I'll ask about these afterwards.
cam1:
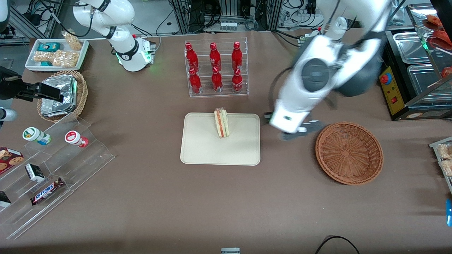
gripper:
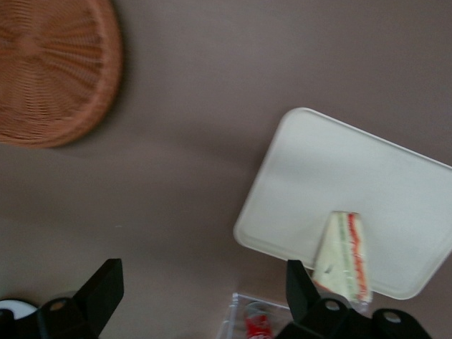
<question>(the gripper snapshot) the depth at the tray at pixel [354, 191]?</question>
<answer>47.3 centimeters.</answer>
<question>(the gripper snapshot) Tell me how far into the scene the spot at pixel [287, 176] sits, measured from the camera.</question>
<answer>47.0 centimeters.</answer>
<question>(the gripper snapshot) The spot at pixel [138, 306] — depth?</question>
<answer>57.7 centimeters.</answer>
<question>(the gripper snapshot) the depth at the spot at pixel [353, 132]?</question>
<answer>44.1 centimeters.</answer>
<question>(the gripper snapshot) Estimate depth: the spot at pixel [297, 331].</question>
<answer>8.3 centimeters.</answer>
